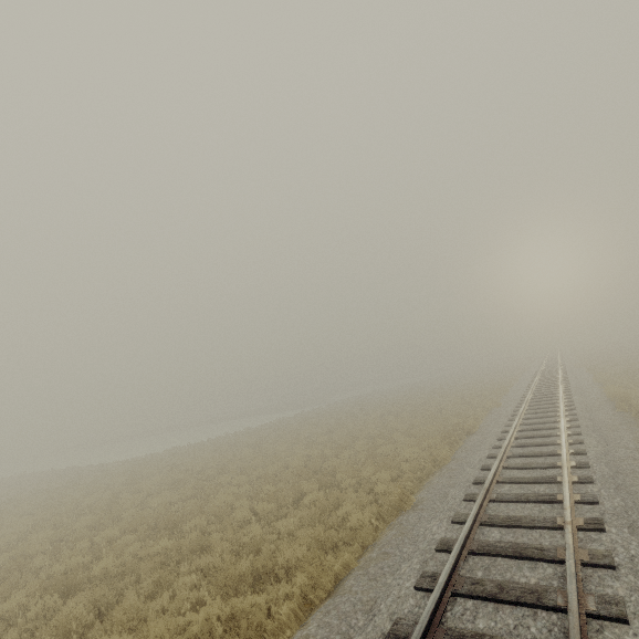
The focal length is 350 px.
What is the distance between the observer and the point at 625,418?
12580mm

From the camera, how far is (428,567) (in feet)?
18.0

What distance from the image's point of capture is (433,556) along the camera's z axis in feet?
18.9

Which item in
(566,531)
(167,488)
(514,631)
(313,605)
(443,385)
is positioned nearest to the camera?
(514,631)

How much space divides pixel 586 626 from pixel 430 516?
13.4 ft

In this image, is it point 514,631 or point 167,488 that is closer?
point 514,631

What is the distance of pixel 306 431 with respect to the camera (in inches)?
966

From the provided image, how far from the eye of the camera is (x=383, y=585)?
18.1 ft

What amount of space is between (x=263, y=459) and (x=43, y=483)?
61.8 ft

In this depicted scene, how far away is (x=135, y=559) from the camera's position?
8.96m

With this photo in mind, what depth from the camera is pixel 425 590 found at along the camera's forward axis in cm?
492

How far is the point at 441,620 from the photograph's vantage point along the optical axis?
430cm

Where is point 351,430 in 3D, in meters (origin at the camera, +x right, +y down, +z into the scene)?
(1.99, 7.06, 21.67)

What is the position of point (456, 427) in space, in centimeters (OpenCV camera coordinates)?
(657, 528, 1660)

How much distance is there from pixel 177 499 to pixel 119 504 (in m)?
2.83

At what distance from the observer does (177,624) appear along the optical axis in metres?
5.90

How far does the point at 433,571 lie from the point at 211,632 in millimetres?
3734

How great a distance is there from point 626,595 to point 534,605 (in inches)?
43.1

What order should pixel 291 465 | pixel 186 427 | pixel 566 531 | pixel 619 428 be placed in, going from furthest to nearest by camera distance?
1. pixel 186 427
2. pixel 291 465
3. pixel 619 428
4. pixel 566 531

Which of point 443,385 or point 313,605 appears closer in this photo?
point 313,605

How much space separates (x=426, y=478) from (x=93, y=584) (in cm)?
947

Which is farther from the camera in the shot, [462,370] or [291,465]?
[462,370]
